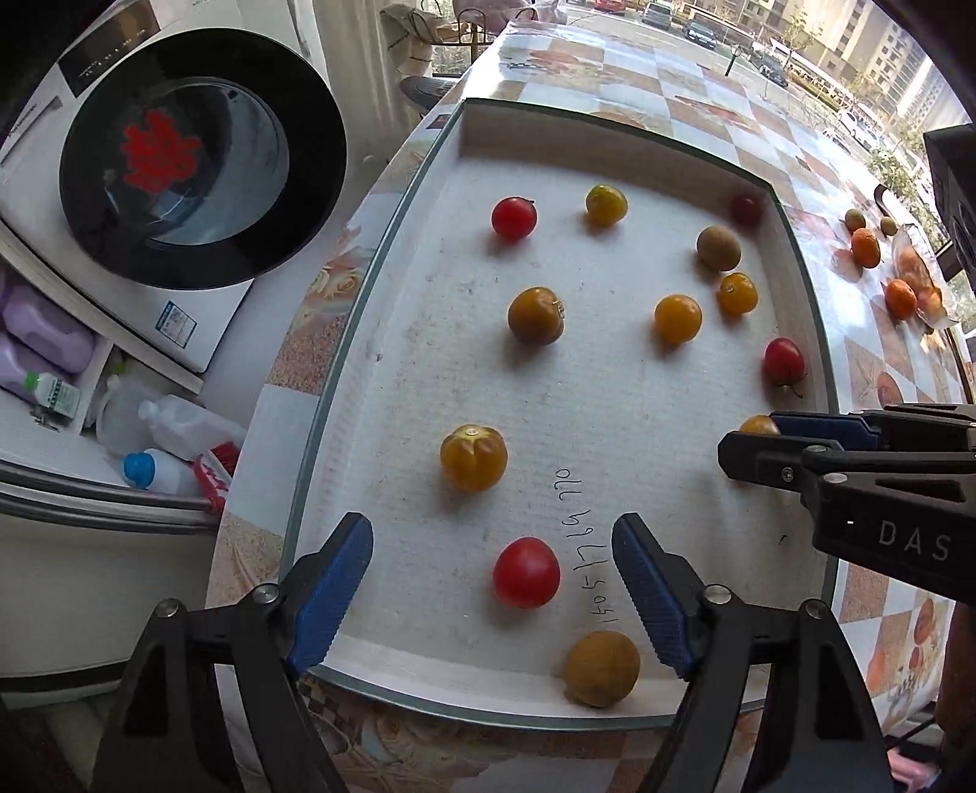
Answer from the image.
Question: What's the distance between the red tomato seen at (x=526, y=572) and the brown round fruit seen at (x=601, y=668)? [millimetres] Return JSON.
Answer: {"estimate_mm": 42}

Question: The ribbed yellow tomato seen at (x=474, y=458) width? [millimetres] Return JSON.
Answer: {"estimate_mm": 23}

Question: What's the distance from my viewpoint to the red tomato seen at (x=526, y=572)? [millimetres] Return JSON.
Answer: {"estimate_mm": 112}

